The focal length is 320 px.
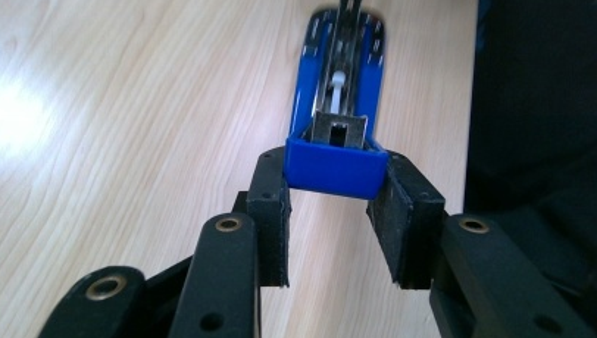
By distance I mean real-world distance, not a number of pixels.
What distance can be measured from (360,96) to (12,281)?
230 millimetres

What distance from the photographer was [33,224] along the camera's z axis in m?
0.190

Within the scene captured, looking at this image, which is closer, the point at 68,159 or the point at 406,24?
the point at 68,159

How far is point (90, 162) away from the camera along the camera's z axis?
206mm

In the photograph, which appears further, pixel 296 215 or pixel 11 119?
pixel 11 119

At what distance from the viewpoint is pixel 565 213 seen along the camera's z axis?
244 mm

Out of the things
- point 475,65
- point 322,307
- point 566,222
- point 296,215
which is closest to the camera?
point 322,307

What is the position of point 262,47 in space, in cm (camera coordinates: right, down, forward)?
(-2.7, -9.1, 24.0)

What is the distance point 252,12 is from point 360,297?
0.224 m

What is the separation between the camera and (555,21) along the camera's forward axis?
0.263 m

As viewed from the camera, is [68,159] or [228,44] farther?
[228,44]

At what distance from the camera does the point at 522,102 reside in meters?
0.273

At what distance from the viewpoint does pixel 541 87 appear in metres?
0.264

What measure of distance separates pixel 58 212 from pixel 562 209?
0.358 metres

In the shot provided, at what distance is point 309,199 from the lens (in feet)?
0.624

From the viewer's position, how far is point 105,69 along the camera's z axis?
0.237 metres

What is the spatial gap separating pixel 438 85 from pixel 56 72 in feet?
0.917

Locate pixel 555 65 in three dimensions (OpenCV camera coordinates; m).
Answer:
(0.209, -0.084, 0.258)

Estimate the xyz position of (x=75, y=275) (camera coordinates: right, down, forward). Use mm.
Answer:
(-125, 60, 177)

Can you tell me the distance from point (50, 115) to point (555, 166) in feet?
1.290

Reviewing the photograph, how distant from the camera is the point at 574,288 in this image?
0.681 ft

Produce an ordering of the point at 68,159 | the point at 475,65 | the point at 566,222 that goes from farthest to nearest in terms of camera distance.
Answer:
the point at 475,65 → the point at 566,222 → the point at 68,159

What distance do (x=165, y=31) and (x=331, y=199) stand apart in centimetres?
18.8
